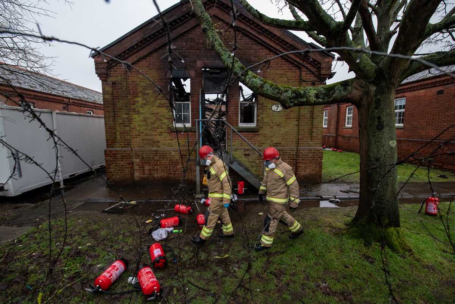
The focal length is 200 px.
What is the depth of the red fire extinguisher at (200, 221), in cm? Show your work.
Edges: (200, 213), (200, 228)
True span ≈ 33.2 cm
Span in pixels = 228 - 213 = 15 px
Distance = focal length * true span / span in pixels = 200 * 33.2 / 15 = 442.7 cm
